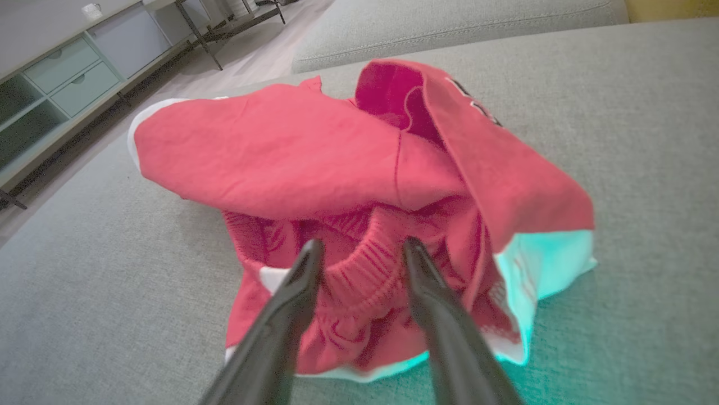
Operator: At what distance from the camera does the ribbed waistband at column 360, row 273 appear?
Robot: around 4.1 inches
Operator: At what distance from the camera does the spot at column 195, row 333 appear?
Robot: around 5.8 inches
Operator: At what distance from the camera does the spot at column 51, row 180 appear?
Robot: around 58.2 inches
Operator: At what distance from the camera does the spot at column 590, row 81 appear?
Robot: around 6.8 inches
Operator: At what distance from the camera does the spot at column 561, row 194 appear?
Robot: around 3.6 inches
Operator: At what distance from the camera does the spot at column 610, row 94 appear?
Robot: around 6.3 inches
